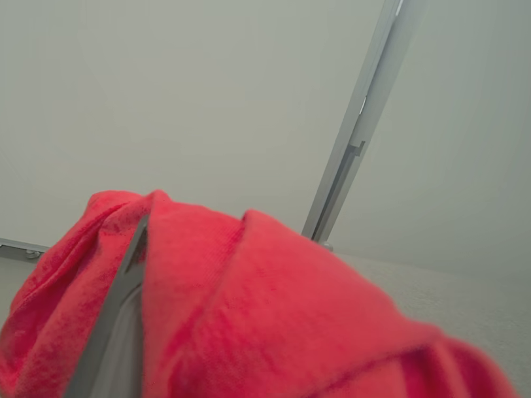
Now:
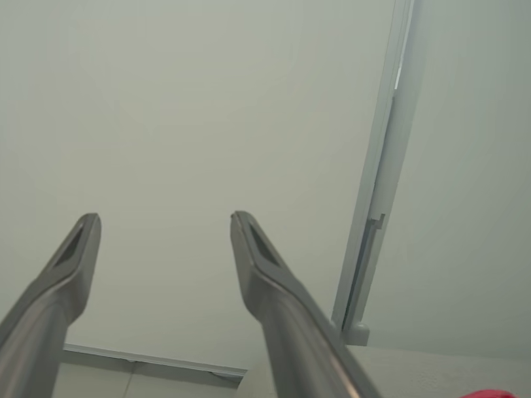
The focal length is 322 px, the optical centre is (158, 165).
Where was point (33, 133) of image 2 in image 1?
[21, 31]
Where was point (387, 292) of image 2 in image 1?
[354, 215]
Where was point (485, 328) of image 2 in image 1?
[434, 254]
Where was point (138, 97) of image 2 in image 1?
[137, 0]
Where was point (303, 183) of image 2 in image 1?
[293, 106]
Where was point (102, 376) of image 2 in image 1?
hidden
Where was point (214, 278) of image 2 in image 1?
[197, 192]
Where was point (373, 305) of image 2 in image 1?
[339, 226]
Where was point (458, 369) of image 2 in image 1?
[410, 273]
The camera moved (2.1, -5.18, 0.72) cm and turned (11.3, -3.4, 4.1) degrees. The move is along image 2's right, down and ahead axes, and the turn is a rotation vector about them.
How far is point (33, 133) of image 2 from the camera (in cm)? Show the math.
Match in image 1: (21, 31)
Lens distortion: small
Without the rotation = (21, 31) rotated by (-11.3, 3.4, -4.1) degrees = (44, 111)
Shift in y = 111 - 133 = -22 px
Pixels from centre = 111 - 165 = -54 px
Depth = (focal length · move down - pixels from centre · move ahead) / shift = (322 · (-5.18) - (-54) · 0.72) / (-22) = (-1667.96 - (-38.88)) / (-22) = -1629.08 / (-22) = 74.0 cm
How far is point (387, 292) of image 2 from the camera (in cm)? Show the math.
Match in image 1: (354, 215)
Lens distortion: too large to triangulate
Depth by eye ≈ 71.3 cm
